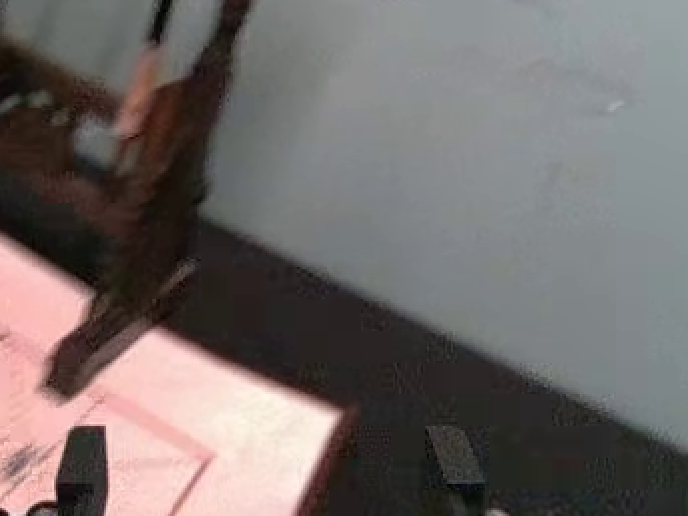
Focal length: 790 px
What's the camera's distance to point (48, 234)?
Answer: Looks like 37.9 centimetres.
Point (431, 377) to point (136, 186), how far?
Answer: Estimated: 18.7 centimetres.
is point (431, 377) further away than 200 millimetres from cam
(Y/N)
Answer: Y
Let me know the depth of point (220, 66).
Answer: About 27.7 centimetres from the camera.
